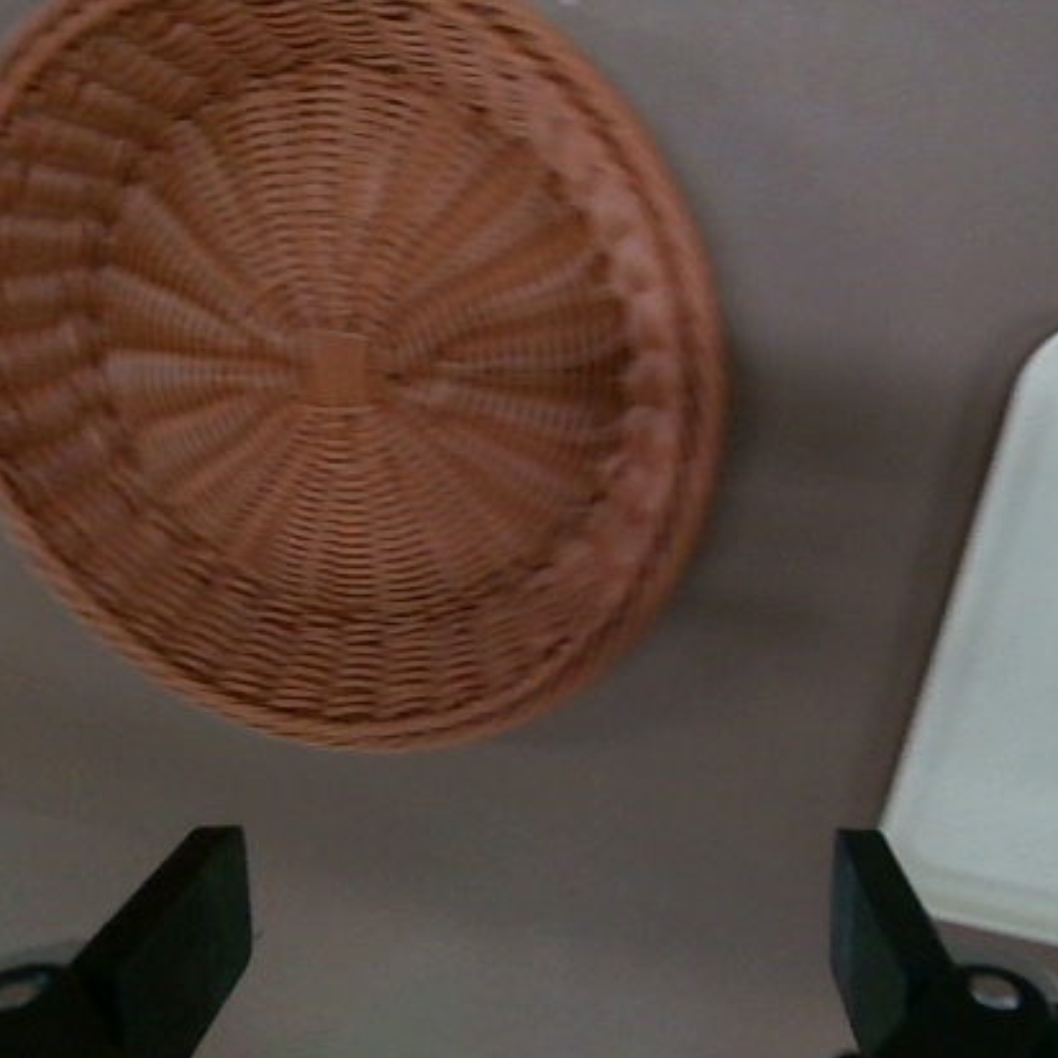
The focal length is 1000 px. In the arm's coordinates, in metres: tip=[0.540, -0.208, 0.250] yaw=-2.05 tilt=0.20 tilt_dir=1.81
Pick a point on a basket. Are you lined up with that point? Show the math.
Basket: at (326, 321)
Spot straight below the gripper: (667, 514)
Offset right in the picture: about -0.138 m
Offset up in the picture: about 0.061 m
Picture right, in the arm's axes = (cos(yaw), sin(yaw)) = (cos(-2.05), sin(-2.05)) = (-0.461, -0.887)
Picture up, in the arm's axes = (-sin(yaw), cos(yaw)) = (0.887, -0.461)
Move = offset right * picture right + offset up * picture up = -0.138 * (-0.461, -0.887) + 0.061 * (0.887, -0.461) = (0.118, 0.094) m
Target = tip + move = (0.540, -0.208) + (0.118, 0.094) = (0.658, -0.114) m
Length of the move = sqrt(0.118^2 + 0.094^2) = 0.151 m
Lined up (within 0.02 m)? 0.151 >= 0.02, so no
